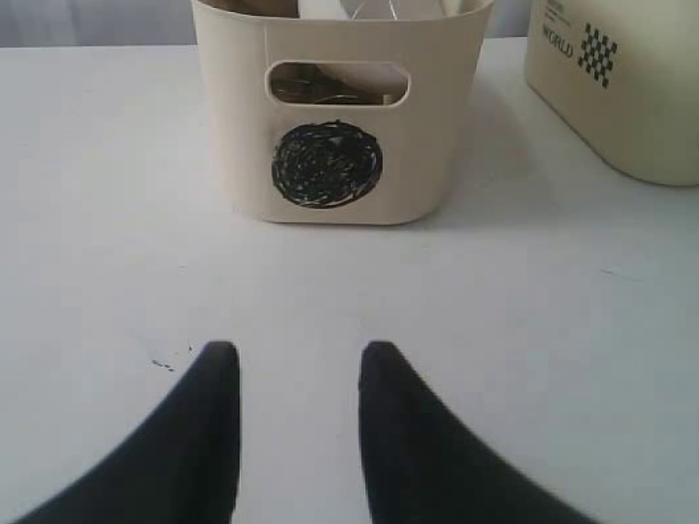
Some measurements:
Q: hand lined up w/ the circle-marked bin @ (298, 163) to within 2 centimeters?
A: no
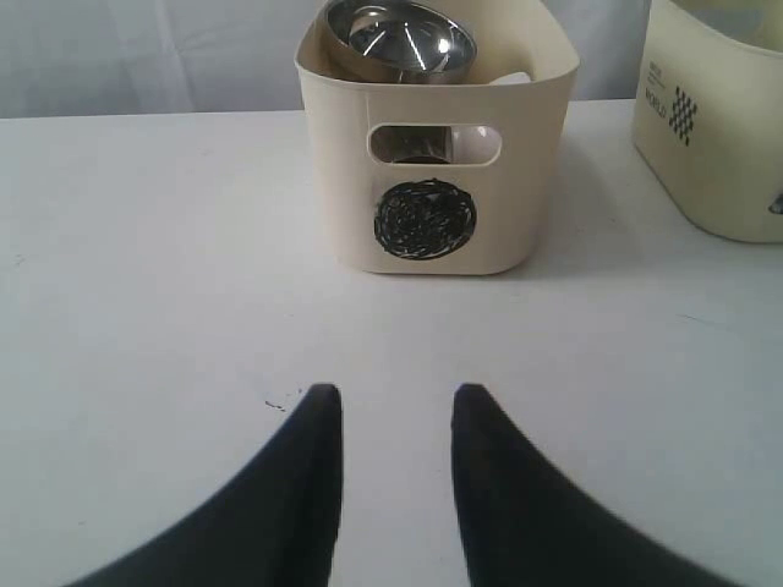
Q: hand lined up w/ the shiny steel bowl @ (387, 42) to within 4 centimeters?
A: no
